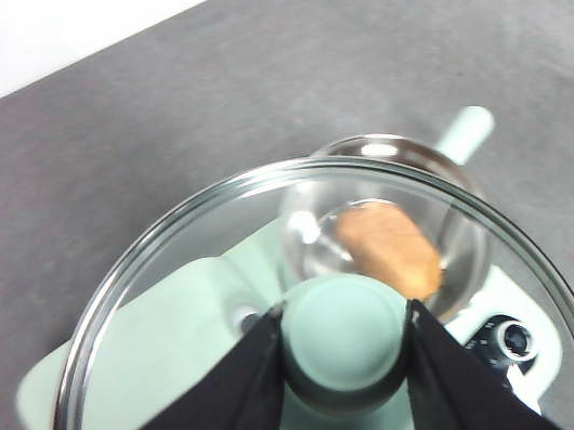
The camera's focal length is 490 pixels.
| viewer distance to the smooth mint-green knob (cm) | 10.7 |
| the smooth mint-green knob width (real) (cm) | 2.5 |
